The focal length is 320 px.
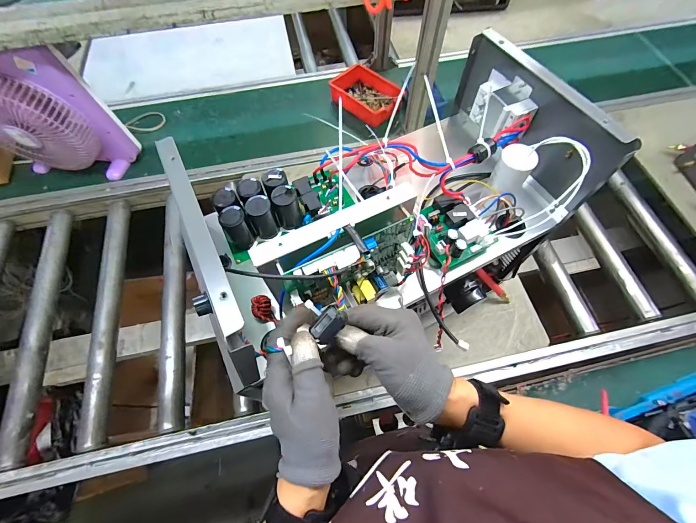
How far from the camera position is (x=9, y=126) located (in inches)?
27.07

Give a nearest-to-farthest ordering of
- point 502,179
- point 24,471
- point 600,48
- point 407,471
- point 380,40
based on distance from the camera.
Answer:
point 407,471, point 502,179, point 24,471, point 380,40, point 600,48

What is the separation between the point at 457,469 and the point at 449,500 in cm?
3.3

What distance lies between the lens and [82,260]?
4.746ft

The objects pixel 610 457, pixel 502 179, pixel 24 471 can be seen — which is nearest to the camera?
pixel 610 457

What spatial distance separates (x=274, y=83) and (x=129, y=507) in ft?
5.13

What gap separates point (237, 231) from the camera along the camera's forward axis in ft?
1.43

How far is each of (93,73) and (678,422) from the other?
1727 mm

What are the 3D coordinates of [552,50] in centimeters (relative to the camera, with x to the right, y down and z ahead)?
(85.7, -88.2, 134.3)

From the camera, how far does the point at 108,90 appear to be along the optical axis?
104.1cm

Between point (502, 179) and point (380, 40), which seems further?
point (380, 40)

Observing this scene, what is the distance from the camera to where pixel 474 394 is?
0.961 ft

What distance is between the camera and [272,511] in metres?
0.26

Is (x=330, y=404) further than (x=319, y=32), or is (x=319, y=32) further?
(x=319, y=32)

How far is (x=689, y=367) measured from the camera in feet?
2.05

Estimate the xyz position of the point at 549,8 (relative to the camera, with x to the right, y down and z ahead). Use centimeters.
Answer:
(80.9, -101.5, 129.0)

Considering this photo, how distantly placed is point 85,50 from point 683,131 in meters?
1.93

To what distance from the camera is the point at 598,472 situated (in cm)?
23.1

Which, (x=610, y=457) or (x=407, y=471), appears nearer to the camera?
(x=407, y=471)

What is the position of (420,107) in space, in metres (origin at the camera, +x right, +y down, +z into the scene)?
(0.186, -0.393, 0.820)

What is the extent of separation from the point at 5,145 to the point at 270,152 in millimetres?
605

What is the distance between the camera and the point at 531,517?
0.609ft

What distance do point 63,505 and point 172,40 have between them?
4.700ft
